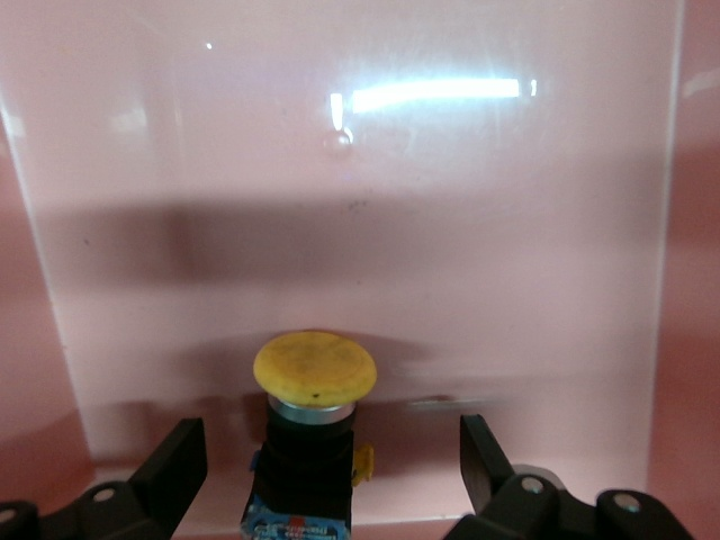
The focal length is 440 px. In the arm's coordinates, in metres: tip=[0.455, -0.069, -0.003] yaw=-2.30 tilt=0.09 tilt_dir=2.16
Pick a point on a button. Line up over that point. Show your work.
Button: at (313, 388)
Where the gripper would land: (334, 430)
Error right in the picture ≈ -0.004 m
Error up in the picture ≈ 0.027 m
Picture right, in the arm's axes = (cos(yaw), sin(yaw)) = (cos(-2.30), sin(-2.30)) = (-0.666, -0.746)
Picture up, in the arm's axes = (-sin(yaw), cos(yaw)) = (0.746, -0.666)
Move = error right · picture right + error up · picture up = -0.004 · (-0.666, -0.746) + 0.027 · (0.746, -0.666) = (0.023, -0.015) m
Target = tip + move = (0.455, -0.069) + (0.023, -0.015) = (0.478, -0.084) m
Length of the move = √(0.023² + (-0.015)²) = 0.027 m
Lined up before moving (within 0.02 m)? 0.027 ≥ 0.02, so no
